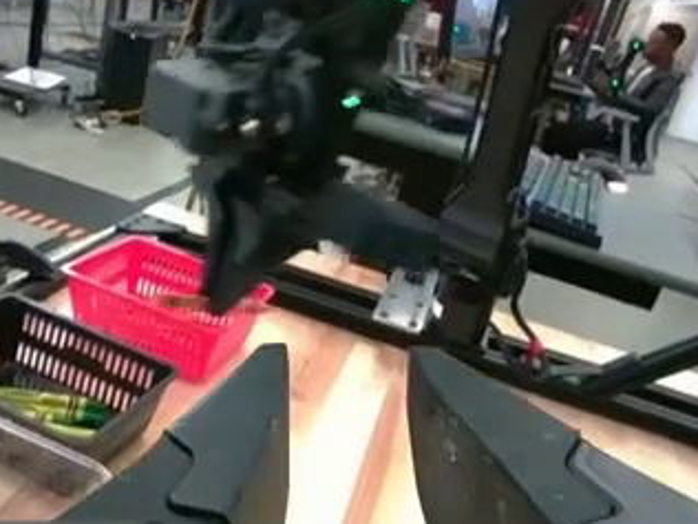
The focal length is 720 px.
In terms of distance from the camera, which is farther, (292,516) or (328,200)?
(292,516)

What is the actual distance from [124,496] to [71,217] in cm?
305.7

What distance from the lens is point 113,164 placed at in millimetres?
3607

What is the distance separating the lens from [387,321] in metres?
0.720

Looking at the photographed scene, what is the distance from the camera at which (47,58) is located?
470.3 cm

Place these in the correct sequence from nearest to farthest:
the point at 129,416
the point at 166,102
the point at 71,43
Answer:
the point at 166,102 < the point at 129,416 < the point at 71,43

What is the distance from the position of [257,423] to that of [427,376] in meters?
0.028

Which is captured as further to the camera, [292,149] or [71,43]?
[71,43]

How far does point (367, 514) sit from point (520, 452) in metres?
0.438

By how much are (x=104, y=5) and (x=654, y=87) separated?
3747 millimetres

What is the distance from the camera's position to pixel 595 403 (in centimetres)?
70.3

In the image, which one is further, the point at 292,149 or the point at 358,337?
the point at 358,337

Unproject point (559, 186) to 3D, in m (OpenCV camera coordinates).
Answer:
(0.330, -0.119, 1.162)

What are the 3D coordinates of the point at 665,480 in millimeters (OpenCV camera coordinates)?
(264, 184, 626)

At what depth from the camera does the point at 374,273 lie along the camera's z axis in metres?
0.860

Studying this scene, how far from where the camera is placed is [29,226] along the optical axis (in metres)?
2.697

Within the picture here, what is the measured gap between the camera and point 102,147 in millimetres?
3835

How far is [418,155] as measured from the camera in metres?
1.015

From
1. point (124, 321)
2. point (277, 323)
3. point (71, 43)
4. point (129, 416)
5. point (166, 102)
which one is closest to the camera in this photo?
point (166, 102)

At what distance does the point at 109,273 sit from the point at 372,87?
0.372m

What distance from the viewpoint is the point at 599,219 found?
3.461ft

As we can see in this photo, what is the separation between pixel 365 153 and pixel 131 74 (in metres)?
3.717

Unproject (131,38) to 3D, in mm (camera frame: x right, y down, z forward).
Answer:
(-1336, -1367, 4256)
